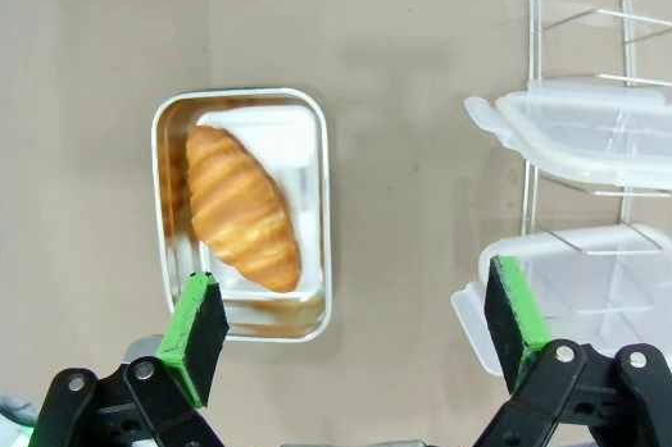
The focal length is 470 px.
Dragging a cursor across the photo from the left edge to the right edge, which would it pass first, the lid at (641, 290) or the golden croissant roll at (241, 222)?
the golden croissant roll
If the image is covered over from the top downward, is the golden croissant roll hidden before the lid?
yes
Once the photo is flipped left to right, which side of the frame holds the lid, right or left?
left
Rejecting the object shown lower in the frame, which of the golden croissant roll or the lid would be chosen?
the golden croissant roll
